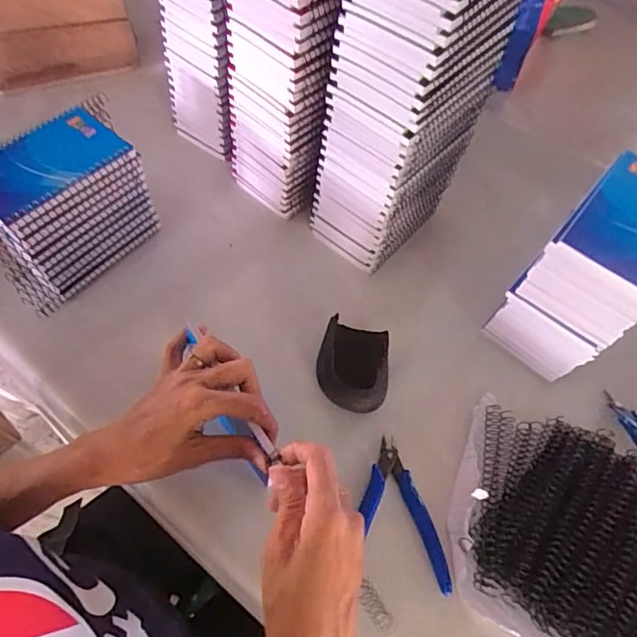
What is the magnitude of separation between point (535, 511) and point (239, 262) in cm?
35.6

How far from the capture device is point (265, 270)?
54.3cm

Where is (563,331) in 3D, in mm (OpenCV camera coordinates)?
(202, 10, 438)

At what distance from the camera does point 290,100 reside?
0.448 m

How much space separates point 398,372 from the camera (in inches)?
19.59

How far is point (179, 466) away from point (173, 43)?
1.376 feet

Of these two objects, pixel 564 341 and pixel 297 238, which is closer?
pixel 564 341

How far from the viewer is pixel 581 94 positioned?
69.1 centimetres

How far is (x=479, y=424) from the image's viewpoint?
475 millimetres

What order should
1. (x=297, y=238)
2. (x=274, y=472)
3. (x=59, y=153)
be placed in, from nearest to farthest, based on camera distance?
(x=274, y=472), (x=59, y=153), (x=297, y=238)

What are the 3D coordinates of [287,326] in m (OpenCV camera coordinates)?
(-0.031, 0.008, 0.511)

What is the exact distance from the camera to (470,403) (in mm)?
483

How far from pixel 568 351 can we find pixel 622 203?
0.126 meters

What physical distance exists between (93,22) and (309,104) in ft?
1.176

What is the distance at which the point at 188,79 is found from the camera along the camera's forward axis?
1.788ft

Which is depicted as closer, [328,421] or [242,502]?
[242,502]

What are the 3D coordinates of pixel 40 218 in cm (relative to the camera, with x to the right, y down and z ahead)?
(-22.9, -8.2, 41.4)

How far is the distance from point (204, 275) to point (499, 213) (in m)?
0.354

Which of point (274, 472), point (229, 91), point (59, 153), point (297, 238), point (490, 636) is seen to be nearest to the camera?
point (274, 472)

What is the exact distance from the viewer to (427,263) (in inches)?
22.13

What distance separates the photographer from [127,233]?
50.8 cm

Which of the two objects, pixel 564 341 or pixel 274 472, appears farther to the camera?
pixel 564 341

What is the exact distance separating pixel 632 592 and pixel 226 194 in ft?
1.718
